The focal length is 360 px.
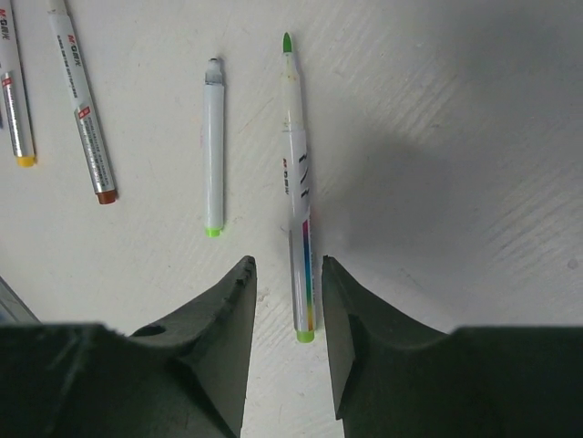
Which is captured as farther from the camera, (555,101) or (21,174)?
(21,174)

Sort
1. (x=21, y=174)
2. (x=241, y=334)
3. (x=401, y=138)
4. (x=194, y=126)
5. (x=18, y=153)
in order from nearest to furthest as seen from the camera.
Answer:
(x=241, y=334), (x=401, y=138), (x=194, y=126), (x=18, y=153), (x=21, y=174)

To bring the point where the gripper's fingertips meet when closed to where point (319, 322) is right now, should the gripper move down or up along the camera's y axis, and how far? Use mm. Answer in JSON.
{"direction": "down", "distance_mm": 32}

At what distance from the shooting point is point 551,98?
110 millimetres

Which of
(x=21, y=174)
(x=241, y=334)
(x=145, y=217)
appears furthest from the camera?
(x=21, y=174)

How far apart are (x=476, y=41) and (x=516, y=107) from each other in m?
0.025

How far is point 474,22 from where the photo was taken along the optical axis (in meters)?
0.112

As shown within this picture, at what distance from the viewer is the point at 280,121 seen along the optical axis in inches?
5.99

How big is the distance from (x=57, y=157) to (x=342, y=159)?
189mm

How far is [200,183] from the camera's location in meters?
0.181

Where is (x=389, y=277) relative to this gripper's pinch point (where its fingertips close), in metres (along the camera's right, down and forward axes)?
(0.043, 0.006, 0.002)

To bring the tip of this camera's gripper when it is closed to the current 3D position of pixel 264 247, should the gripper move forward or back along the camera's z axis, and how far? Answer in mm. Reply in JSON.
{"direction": "forward", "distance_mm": 26}

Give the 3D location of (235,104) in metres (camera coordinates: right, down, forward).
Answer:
(-0.026, -0.052, 0.158)

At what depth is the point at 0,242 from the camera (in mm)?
291

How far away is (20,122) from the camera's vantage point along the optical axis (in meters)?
0.221

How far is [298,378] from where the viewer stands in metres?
0.192

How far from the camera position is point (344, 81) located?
13.5cm

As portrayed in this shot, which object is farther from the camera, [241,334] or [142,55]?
[142,55]

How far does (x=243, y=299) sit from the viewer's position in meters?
0.106

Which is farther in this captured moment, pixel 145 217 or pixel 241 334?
pixel 145 217

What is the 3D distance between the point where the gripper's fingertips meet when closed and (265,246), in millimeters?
29

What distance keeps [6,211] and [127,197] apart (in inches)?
5.54

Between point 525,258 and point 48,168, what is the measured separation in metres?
0.271

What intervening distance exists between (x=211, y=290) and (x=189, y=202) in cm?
9.4

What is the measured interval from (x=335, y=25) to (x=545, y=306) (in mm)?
129

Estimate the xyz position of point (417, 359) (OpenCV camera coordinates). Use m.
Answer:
(0.016, 0.018, 0.045)

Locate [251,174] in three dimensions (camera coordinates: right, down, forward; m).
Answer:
(-0.019, -0.022, 0.166)
